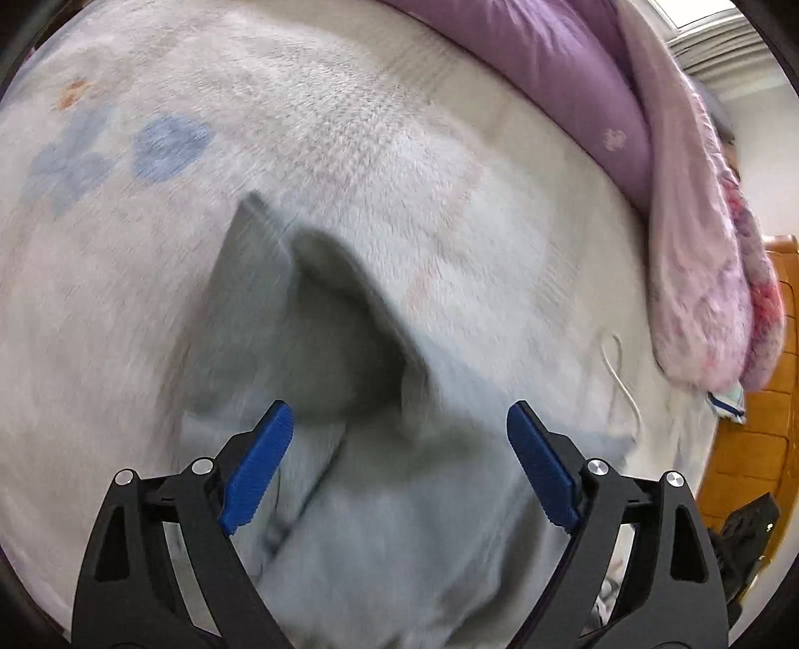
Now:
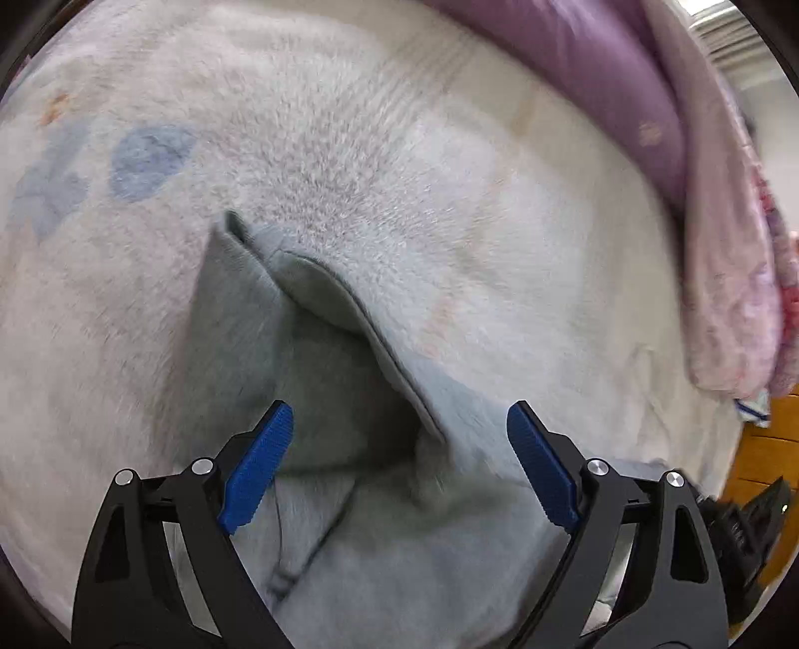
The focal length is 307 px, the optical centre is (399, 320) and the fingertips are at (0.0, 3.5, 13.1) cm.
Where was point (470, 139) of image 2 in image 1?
[448, 143]
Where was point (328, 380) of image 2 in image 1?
[325, 337]
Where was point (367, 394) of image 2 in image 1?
[357, 349]
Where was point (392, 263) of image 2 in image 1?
[379, 244]
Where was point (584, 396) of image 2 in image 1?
[551, 371]
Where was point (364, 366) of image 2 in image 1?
[358, 325]
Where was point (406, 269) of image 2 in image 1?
[390, 249]
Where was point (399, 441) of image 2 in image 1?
[388, 388]
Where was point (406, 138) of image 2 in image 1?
[393, 141]
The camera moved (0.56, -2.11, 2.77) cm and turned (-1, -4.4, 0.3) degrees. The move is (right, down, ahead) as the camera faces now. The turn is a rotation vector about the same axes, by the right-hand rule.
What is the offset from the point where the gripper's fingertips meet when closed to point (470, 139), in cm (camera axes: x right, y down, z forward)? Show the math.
Match in image 1: (448, 143)
Lens distortion: too large to triangulate
Depth by eye ≈ 17.7 cm
Right of the camera ≈ 4.8 cm
Down from the camera ≈ -12.3 cm
From the fingertips = (right, down, depth) - fingertips = (4.8, -12.3, 17.7) - (0.0, 3.5, 13.1) = (4.8, -15.8, 4.6) cm
Is that point where the fingertips would close? no
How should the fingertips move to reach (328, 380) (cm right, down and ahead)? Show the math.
Match in image 1: (325, 337)
Lens distortion: small
Corrected for the turn = (325, 337) rotated by (1, 4.4, -0.3) degrees = (350, 332)
Parallax in y = 332 - 380 = -48 px
Pixels from centre = 332 - 320 = 12 px
Depth = (focal length × move down - pixels from centre × move ahead) / parallax = (307 × (-2.11) - 12 × 2.77) / (-48) = (-647.77 - 33.24) / (-48) = -681.01 / (-48) = 14.2 cm
Right of the camera ≈ -3.4 cm
Down from the camera ≈ 2.9 cm
From the fingertips = (right, down, depth) - fingertips = (-3.4, 2.9, 14.2) - (0.0, 3.5, 13.1) = (-3.4, -0.6, 1.1) cm
Is that point where the fingertips would close? maybe
